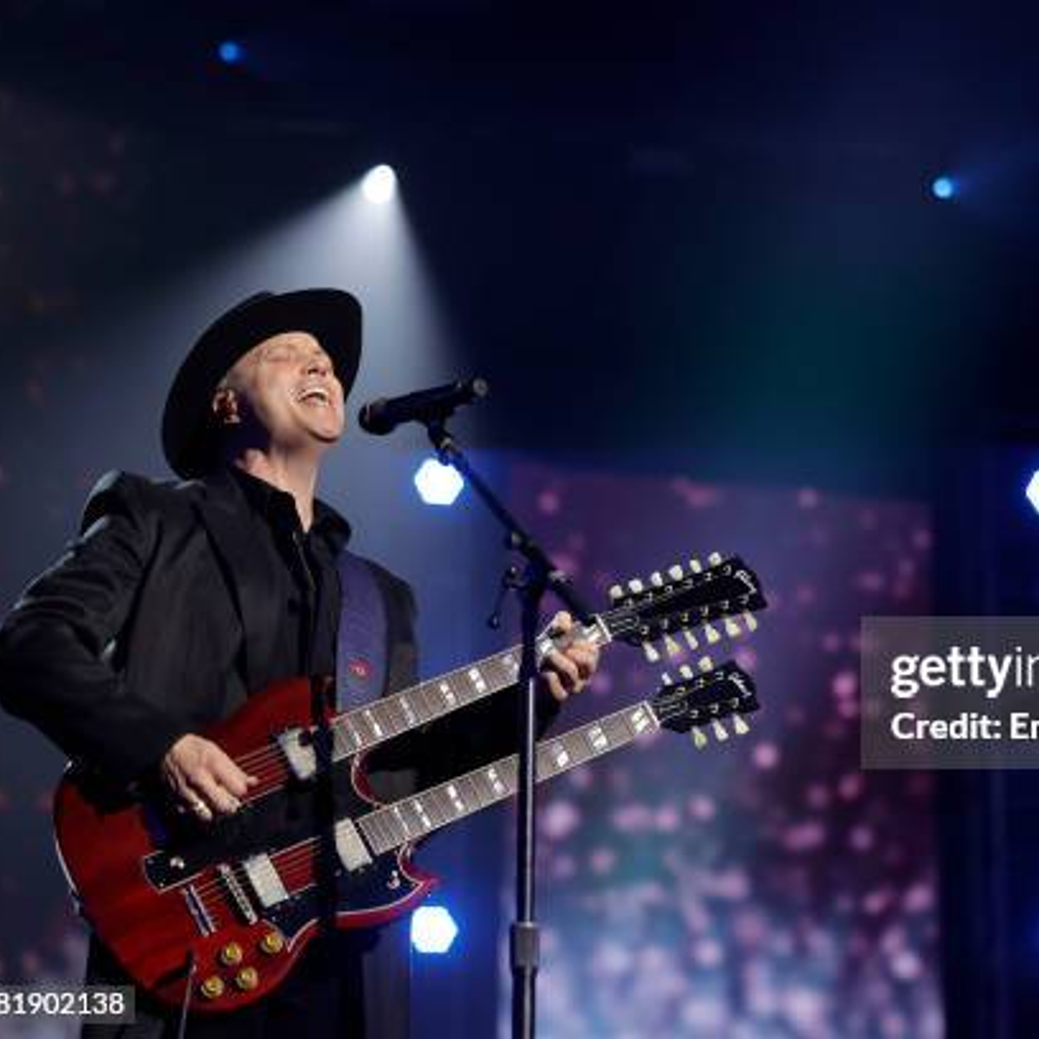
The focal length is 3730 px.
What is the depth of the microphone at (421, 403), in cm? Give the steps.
Edge pixels: (358, 424), (487, 391)
Physical size across the line of sight ≈ 21.5 cm
Apparent size = √((487 - 358)² + (424 - 391)²) = 133 px
Distance = focal length × physical size / apparent size = 3730 × 21.5 / 133 = 603.0 cm
